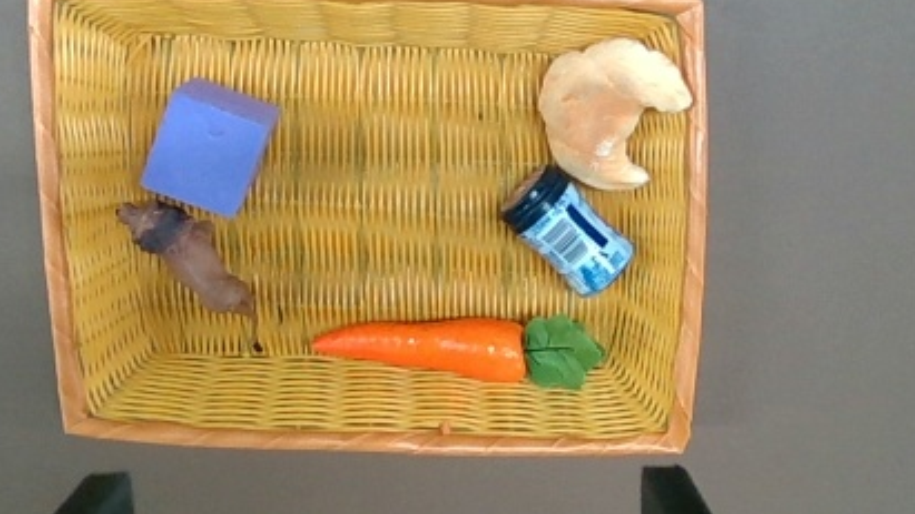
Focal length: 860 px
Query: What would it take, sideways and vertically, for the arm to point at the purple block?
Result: 125 millimeters to the left, then 38 millimeters up
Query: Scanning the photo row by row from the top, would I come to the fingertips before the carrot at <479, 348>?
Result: no
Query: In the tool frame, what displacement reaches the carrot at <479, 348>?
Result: 35 millimeters to the right, then 104 millimeters down, then 390 millimeters forward
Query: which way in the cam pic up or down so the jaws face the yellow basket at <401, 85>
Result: up
